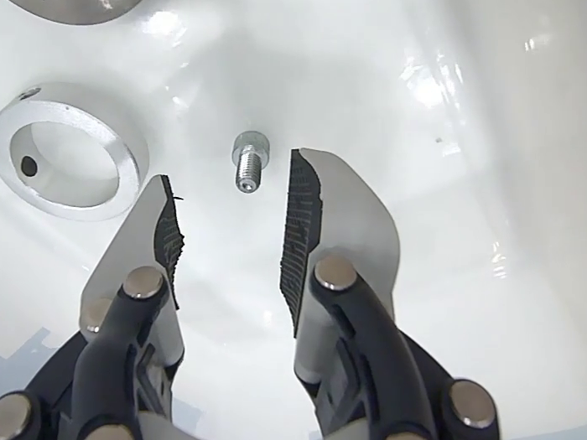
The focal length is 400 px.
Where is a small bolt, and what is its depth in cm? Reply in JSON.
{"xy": [246, 159], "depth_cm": 13.5}
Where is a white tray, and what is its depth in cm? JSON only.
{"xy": [584, 93], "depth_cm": 11.9}
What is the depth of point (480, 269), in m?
0.18
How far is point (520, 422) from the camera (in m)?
0.29
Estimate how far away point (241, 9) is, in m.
0.11
